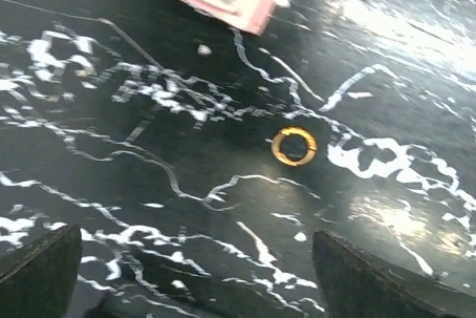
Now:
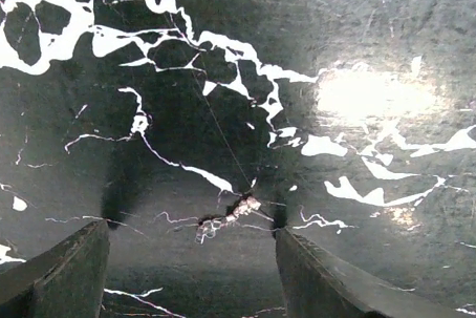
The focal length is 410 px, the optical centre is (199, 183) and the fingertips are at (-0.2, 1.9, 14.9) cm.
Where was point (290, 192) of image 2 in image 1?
[463, 286]
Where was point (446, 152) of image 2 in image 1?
out of view
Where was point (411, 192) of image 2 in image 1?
out of view
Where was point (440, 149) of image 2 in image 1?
out of view
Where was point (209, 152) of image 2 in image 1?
[428, 249]
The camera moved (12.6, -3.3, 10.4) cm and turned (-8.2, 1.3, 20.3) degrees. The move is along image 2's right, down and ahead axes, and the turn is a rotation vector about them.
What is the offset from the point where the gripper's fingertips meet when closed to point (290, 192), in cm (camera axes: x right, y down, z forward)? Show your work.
In image 1: (463, 286)
Lens distortion: small
With the camera's turn undone = (463, 286) rotated by (8.2, -1.3, -20.3) degrees = (457, 132)
Parallax in x = 457 − 290 = 167 px
Pixels from centre = 457 − 199 = 258 px
Depth = (focal length × move right − pixels from centre × move ahead) ÷ parallax = (410 × 12.6 − 258 × 10.4) ÷ 167 = (5166 − 2683.2) ÷ 167 = 2482.8 ÷ 167 = 14.9 cm
Right of the camera = (x − centre x) × depth ÷ focal length = (290 − 199) × 14.9 ÷ 410 = 3.3 cm
Down from the camera = (y − centre y) × depth ÷ focal length = (192 − 183) × 14.9 ÷ 410 = 0.3 cm
From the fingertips = (right, down, depth) − fingertips = (3.3, 0.3, 14.9) − (-0.2, 1.9, 14.9) = (3.5, -1.6, 0.0) cm
Would the fingertips close on that exact spot? maybe
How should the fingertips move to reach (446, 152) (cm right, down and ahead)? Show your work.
In image 1: out of view, so can't triangulate
Depth by eye ≈ 13.4 cm
Right of the camera = (x − centre x) × depth ÷ focal length = (446 − 199) × 13.4 ÷ 410 = 8.1 cm
Down from the camera = (y − centre y) × depth ÷ focal length = (152 − 183) × 13.4 ÷ 410 = -1.0 cm
From the fingertips = (right, down, depth) − fingertips = (8.1, -1.0, 13.4) − (-0.2, 1.9, 14.9) = (8.3, -2.9, -1.5) cm
Would the fingertips close on that exact spot? no
